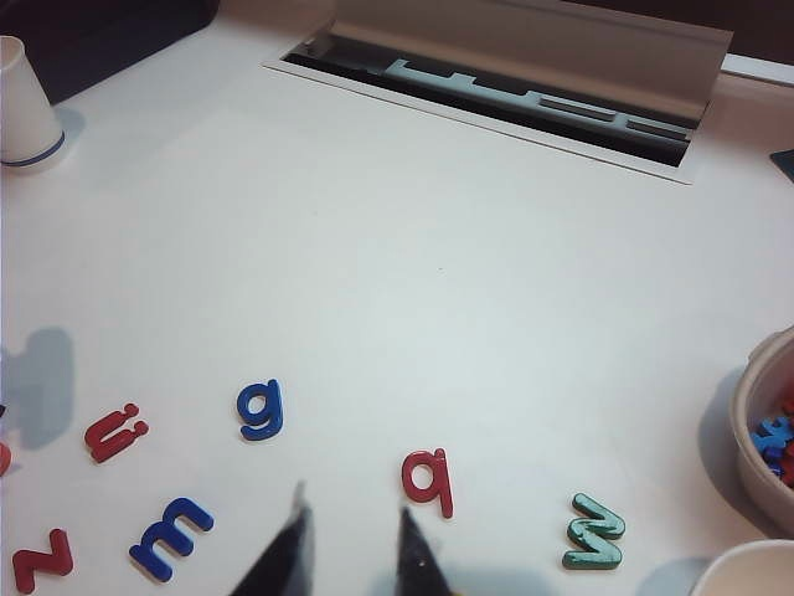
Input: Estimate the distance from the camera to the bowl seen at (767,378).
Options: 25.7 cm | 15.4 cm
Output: 25.7 cm
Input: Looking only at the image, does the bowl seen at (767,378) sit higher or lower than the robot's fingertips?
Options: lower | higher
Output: higher
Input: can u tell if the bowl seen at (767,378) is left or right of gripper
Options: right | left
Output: right
